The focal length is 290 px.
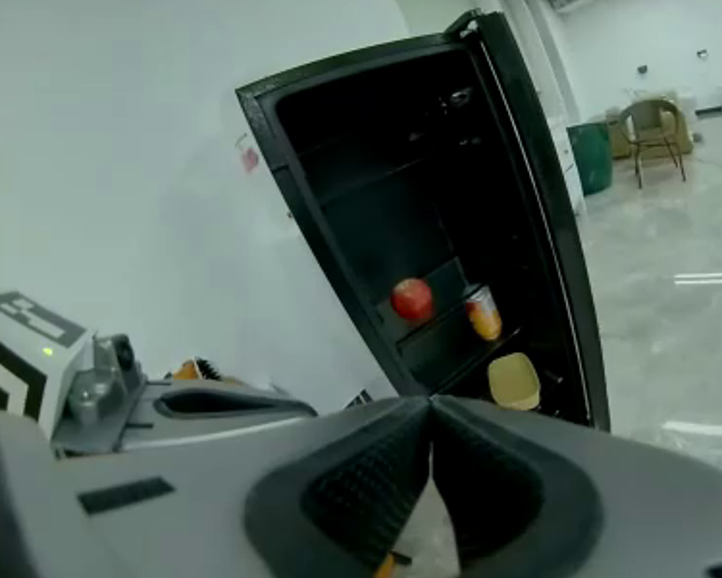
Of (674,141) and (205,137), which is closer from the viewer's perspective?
(205,137)

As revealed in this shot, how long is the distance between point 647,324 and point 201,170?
170.7 cm

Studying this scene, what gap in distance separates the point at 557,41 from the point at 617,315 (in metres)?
4.479

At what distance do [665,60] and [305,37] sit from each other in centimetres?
528.3

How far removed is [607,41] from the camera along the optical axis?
2501 millimetres

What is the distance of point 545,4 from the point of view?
2.592 m

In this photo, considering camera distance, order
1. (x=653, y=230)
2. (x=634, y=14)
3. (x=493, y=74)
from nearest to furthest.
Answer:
(x=493, y=74)
(x=653, y=230)
(x=634, y=14)

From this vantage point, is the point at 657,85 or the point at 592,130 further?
the point at 657,85

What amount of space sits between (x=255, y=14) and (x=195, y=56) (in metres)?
0.327

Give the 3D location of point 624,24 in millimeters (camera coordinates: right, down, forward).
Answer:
(3807, -4015, 2159)

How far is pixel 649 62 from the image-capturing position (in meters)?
2.221

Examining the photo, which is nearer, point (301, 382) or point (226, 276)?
point (226, 276)

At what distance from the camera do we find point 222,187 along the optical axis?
938 mm

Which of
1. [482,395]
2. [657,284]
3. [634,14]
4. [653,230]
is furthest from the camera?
[634,14]

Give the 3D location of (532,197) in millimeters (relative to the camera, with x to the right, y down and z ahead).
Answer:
(278, -148, 407)

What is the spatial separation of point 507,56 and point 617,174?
2.923 metres

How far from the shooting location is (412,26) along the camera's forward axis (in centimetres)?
162.4

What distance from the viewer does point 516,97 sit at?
33.3cm

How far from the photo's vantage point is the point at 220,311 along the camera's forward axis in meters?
0.973

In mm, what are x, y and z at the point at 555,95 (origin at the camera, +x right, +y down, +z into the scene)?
(2412, -2486, 2694)

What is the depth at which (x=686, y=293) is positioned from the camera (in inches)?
29.07

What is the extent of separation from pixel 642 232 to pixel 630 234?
0.246 ft

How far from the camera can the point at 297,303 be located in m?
1.106
